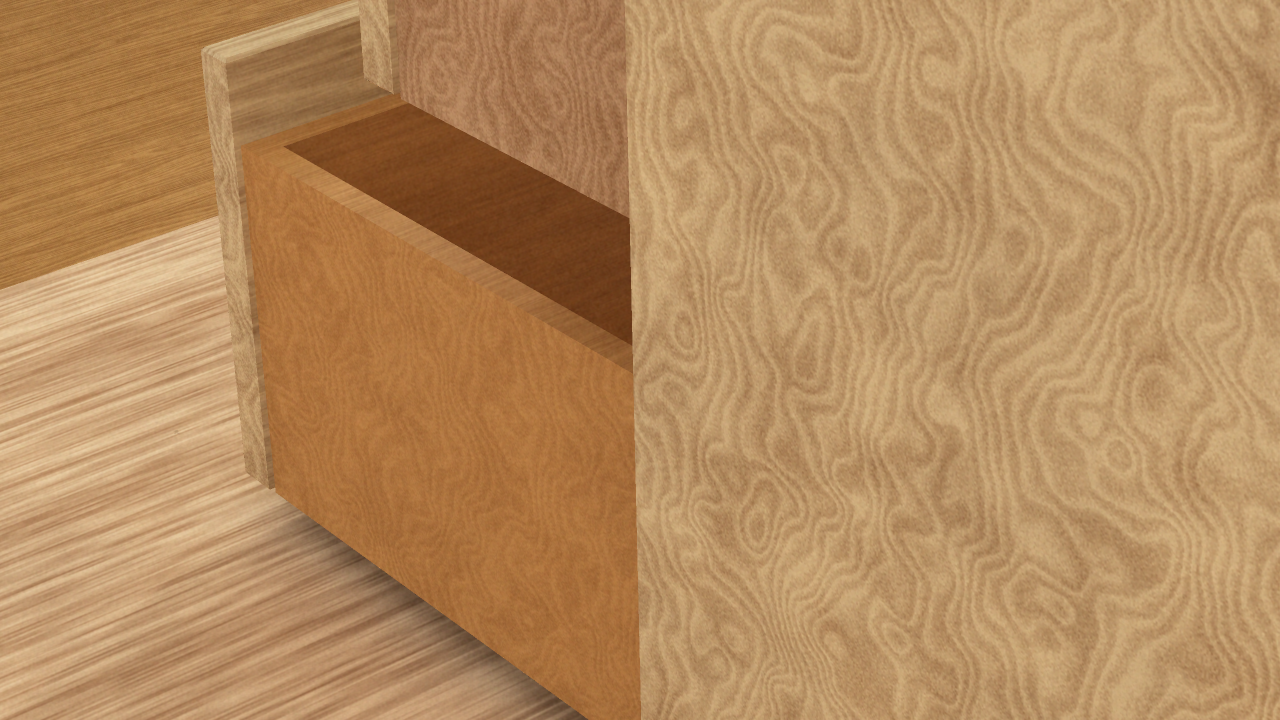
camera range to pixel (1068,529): 0.482 metres
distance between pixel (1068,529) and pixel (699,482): 0.106 metres
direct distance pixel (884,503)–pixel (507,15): 0.150 metres
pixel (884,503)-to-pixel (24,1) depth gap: 2.543 metres
